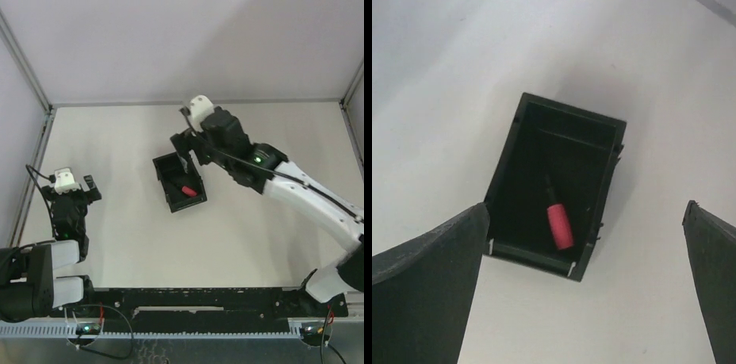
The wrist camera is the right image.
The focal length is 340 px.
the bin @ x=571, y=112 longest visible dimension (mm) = 181
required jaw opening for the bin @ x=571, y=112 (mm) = 120
